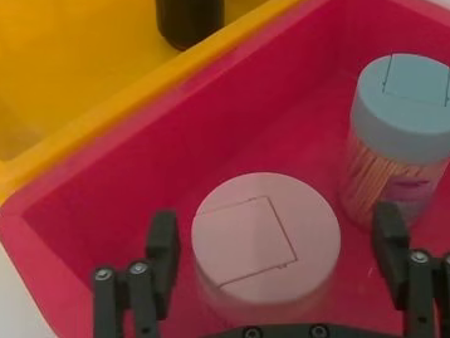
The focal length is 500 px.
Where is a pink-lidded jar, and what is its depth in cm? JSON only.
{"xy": [265, 236], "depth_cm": 16.0}
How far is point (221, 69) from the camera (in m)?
0.239
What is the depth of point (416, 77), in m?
0.214
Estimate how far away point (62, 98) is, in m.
0.314
